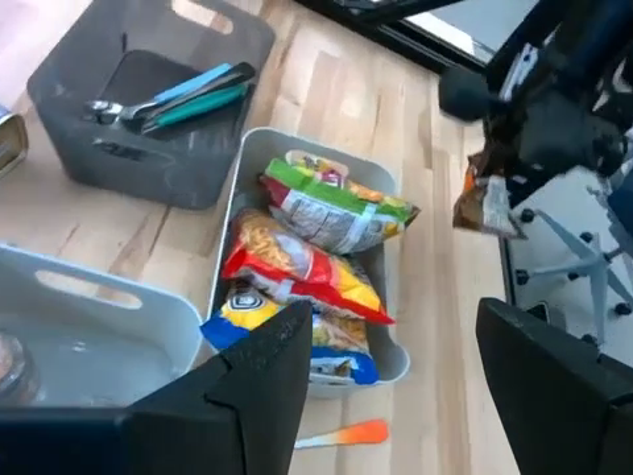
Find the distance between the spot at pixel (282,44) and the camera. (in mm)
Somewhere near 552mm.

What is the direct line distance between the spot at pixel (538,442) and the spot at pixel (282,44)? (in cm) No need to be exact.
Just about 56cm.

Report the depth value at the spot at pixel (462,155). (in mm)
Depth: 578mm.

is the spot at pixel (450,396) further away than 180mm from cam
Yes.

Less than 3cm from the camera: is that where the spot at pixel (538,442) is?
No.

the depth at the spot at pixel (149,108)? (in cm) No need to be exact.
Roughly 40cm from the viewpoint.

